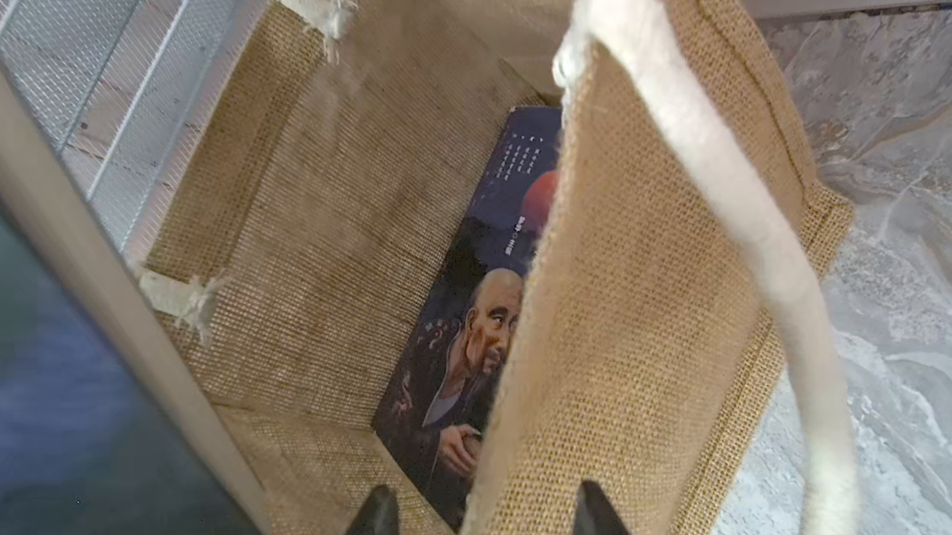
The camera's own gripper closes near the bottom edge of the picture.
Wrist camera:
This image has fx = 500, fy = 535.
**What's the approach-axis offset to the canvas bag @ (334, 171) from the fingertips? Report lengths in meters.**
The canvas bag @ (334, 171): 0.177 m.

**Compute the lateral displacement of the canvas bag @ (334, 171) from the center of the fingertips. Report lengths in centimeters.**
Estimate: 8.1 cm to the left.

